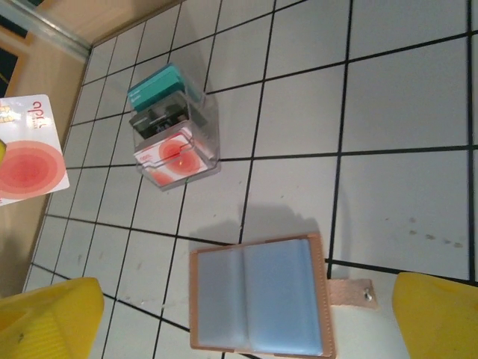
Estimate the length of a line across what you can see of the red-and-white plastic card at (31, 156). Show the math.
Real size ≈ 7.0 cm
Edge pixels: (25, 95), (35, 197)
Apparent size = √((35 − 25)² + (197 − 95)²) = 102 px
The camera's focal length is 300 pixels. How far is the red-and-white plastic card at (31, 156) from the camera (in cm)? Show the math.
Depth = focal length × real size ÷ apparent size = 300 × 7.0 ÷ 102 = 20.6 cm
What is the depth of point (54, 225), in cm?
57.9
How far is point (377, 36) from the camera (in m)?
0.289
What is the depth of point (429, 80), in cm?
25.2
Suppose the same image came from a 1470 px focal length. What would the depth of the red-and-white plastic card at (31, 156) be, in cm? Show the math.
Depth = focal length × real size ÷ apparent size = 1470 × 7.0 ÷ 102 = 100.9 cm
